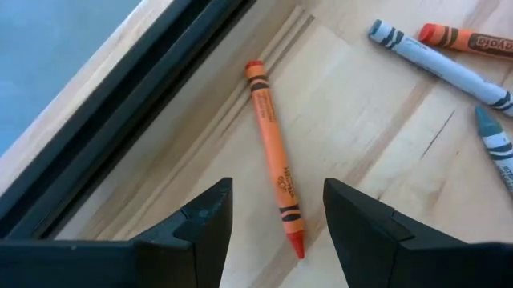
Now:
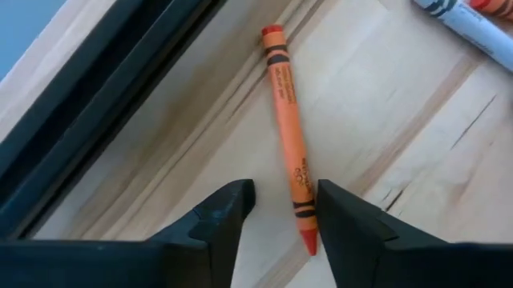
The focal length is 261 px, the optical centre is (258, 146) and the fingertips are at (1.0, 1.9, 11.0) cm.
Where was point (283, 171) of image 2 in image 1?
[268, 180]
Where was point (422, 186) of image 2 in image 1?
[397, 194]
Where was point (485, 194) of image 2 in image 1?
[455, 199]
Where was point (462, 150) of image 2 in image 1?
[431, 159]
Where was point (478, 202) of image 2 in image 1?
[449, 205]
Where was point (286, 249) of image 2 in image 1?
[274, 251]
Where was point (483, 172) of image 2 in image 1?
[452, 178]
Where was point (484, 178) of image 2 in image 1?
[453, 184]
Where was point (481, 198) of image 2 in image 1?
[452, 202]
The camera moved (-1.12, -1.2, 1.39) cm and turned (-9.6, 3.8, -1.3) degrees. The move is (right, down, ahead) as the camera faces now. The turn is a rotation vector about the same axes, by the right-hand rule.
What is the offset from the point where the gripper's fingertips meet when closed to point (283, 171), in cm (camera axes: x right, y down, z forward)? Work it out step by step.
Same point in image 1: (268, 180)
Lens distortion: small
With the camera's turn undone = (268, 180) rotated by (9.6, -3.8, 1.3) degrees = (250, 136)
Parallax in y = 136 - 171 = -35 px
Pixels from centre = 136 - 146 = -10 px
Depth = (focal length · move down - pixels from centre · move ahead) / parallax = (261 · (-1.2) - (-10) · 1.39) / (-35) = (-313.2 - (-13.9)) / (-35) = -299.3 / (-35) = 8.6 cm
Right of the camera = (x - centre x) · depth / focal length = (283 - 258) · 8.6 / 261 = 0.8 cm
Down from the camera = (y - centre y) · depth / focal length = (171 - 146) · 8.6 / 261 = 0.8 cm
Offset = (right, down, depth) - fingertips = (0.8, 0.8, 8.6) - (1.0, 1.9, 11.0) = (-0.2, -1.1, -2.4) cm
Would closing now pinch that exact spot? no
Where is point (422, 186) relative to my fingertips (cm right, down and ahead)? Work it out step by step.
Same point in image 1: (397, 194)
Lens distortion: small
With the camera's turn undone = (397, 194) rotated by (9.6, -3.8, 1.3) degrees = (373, 152)
Parallax in x = 373 - 422 = -49 px
Pixels from centre = 373 - 258 = 115 px
Depth = (focal length · move right - pixels from centre · move ahead) / parallax = (261 · (-1.12) - 115 · 1.39) / (-49) = (-292.32 - 159.85) / (-49) = -452.17 / (-49) = 9.2 cm
Right of the camera = (x - centre x) · depth / focal length = (422 - 258) · 9.2 / 261 = 5.8 cm
Down from the camera = (y - centre y) · depth / focal length = (186 - 146) · 9.2 / 261 = 1.4 cm
Offset = (right, down, depth) - fingertips = (5.8, 1.4, 9.2) - (1.0, 1.9, 11.0) = (4.8, -0.5, -1.8) cm
Would closing now pinch that exact spot? maybe
